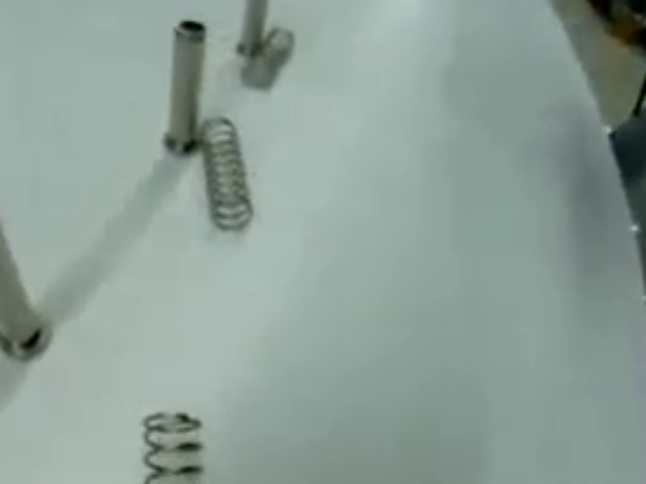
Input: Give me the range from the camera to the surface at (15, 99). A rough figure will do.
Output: 205 millimeters
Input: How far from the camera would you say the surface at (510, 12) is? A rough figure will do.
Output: 506 millimeters
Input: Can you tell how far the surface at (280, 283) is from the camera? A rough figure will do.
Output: 176 millimeters
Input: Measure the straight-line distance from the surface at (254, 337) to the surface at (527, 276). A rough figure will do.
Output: 135 millimeters
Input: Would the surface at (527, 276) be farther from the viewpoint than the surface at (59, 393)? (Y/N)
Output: Y
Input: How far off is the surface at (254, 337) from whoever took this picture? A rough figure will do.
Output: 159 millimeters
